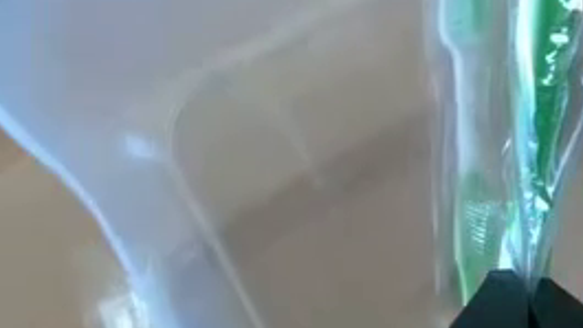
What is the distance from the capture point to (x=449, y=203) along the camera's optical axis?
0.650 feet

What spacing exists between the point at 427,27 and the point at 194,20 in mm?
66

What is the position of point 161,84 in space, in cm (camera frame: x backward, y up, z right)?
(-21.1, 2.2, -3.4)

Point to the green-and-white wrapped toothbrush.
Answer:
(542, 20)

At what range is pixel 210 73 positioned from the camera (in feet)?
0.69

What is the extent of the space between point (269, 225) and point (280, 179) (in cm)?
1.3

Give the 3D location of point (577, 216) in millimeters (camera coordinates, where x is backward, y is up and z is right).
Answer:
(-195, -15, 82)

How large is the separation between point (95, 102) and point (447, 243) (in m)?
0.10

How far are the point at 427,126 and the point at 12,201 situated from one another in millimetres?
114

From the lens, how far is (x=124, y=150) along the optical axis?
0.21m

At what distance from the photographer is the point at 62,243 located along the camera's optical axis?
0.21 m

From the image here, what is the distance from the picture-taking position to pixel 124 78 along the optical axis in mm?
213

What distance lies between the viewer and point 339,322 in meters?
0.20

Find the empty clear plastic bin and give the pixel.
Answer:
(188,64)

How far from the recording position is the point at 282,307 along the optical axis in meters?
0.20

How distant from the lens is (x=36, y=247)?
20.8 cm
